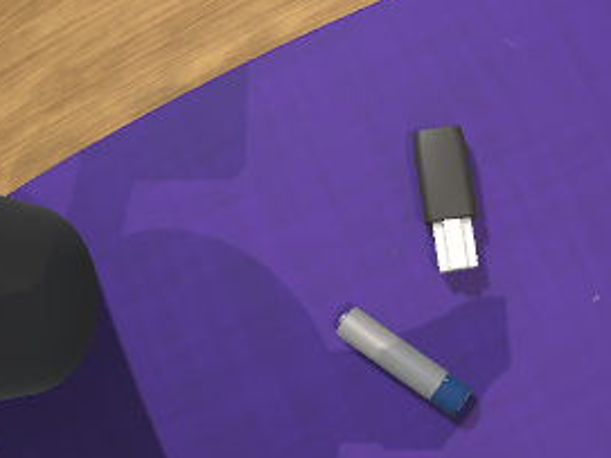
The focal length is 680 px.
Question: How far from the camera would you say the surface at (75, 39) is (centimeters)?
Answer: That's 99.7 cm.

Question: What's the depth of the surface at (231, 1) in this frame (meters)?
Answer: Roughly 0.950 m from the viewpoint.

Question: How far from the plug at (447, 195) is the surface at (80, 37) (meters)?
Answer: Close to 0.932 m.

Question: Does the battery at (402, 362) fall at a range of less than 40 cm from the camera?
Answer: yes

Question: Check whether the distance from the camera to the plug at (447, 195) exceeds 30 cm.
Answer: no

